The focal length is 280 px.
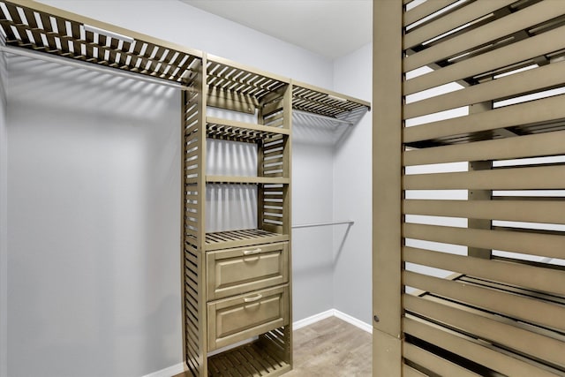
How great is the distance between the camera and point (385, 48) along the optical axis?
0.51 m

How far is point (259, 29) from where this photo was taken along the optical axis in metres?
2.36

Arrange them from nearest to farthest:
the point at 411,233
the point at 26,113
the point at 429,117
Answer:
the point at 411,233 < the point at 26,113 < the point at 429,117

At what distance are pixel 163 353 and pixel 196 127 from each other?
5.14 feet

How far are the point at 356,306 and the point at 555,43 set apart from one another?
2734 mm

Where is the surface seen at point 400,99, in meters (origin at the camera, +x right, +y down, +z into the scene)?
(0.21, -0.16, 0.49)

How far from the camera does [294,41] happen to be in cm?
256

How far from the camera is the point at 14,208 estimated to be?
1.52 metres

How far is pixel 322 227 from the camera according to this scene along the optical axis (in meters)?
2.85

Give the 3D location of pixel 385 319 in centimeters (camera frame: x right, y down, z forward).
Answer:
(19, 24, 51)

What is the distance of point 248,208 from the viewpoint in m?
2.33

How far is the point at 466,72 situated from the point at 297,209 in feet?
7.49

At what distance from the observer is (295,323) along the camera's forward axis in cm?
263

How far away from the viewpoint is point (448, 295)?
0.44 metres

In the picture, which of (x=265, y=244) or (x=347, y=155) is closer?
(x=265, y=244)

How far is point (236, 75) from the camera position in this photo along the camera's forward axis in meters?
1.91

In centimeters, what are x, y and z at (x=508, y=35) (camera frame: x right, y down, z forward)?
(31, -21, 39)

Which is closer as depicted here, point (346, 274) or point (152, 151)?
point (152, 151)

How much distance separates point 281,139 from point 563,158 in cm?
168

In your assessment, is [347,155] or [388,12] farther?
[347,155]

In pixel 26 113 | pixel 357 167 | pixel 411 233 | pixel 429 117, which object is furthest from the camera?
pixel 357 167

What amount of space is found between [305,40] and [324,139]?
936mm

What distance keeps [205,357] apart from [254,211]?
1093mm
